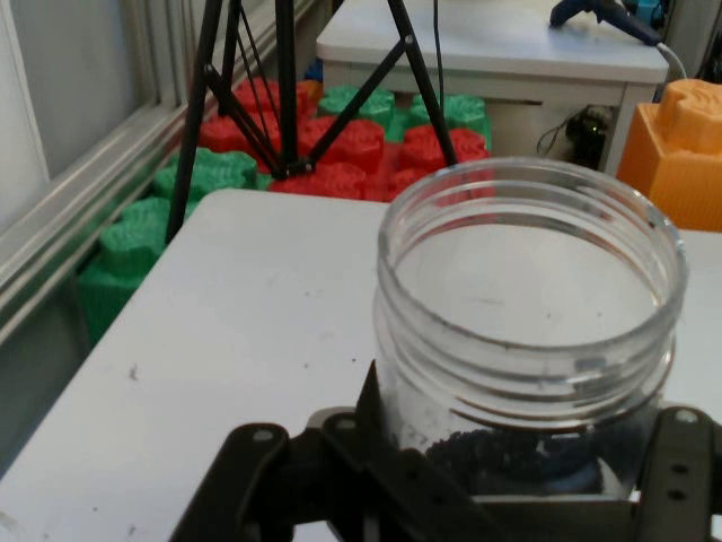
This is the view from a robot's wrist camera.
which nearer pixel (x=514, y=142) vs pixel (x=649, y=44): pixel (x=649, y=44)
pixel (x=35, y=383) camera range (m): 0.836
est. distance pixel (x=649, y=44) to pixel (x=517, y=64) (m): 0.282
dist pixel (x=61, y=346) to pixel (x=35, y=383) (m): 0.066
pixel (x=438, y=151) z distance from camera (m): 0.961
dist pixel (x=544, y=51) to pixel (x=438, y=151) (m): 0.401
depth to pixel (x=61, y=346) (m): 0.889
depth to pixel (x=544, y=51) (m): 1.216
